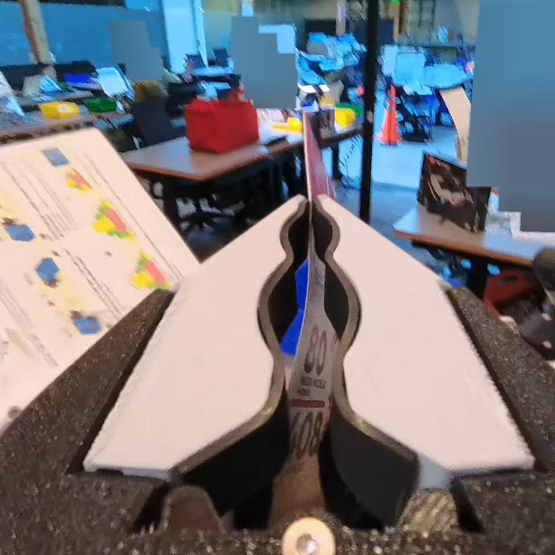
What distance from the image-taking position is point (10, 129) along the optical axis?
405.9 centimetres

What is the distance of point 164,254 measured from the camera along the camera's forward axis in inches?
25.85

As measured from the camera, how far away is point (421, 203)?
2.250m

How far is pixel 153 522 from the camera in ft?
0.204

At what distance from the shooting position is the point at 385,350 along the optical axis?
80 mm

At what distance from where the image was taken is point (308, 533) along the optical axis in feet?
0.180

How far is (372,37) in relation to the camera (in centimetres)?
156.7

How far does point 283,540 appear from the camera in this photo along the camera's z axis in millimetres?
55

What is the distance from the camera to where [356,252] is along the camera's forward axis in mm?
105
